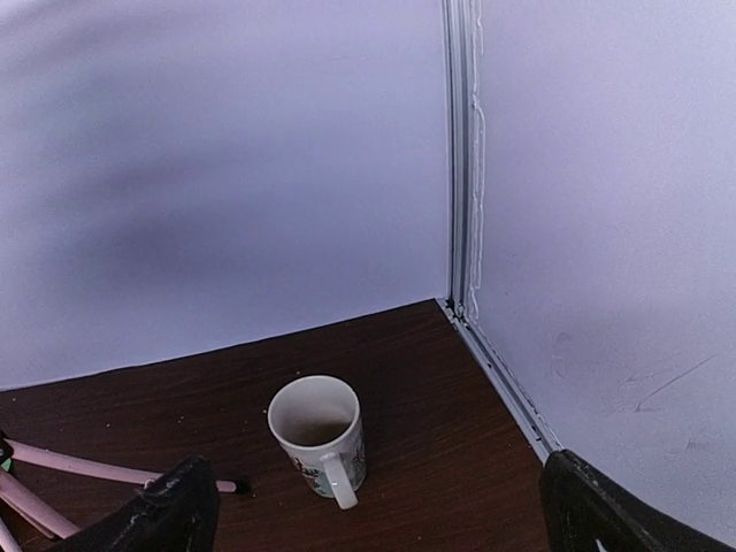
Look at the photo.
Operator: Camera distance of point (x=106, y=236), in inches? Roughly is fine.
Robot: 20in
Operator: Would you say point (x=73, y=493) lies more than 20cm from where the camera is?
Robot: yes
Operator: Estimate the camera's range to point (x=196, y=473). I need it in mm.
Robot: 82mm
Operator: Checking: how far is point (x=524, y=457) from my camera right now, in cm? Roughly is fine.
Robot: 43cm
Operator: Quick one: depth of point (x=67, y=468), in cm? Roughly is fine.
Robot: 22cm
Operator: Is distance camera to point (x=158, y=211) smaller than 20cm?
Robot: no
